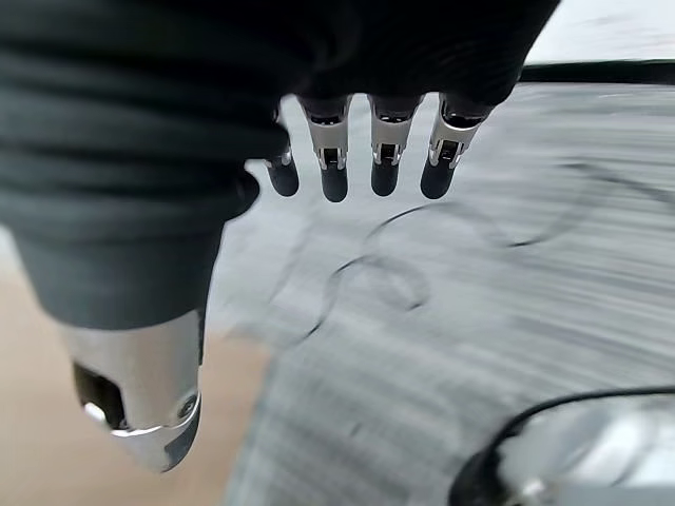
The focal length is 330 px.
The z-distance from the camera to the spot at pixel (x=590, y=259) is 54.8cm.
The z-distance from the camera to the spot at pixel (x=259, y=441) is 65.9cm.
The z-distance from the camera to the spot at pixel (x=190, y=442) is 8.2cm.
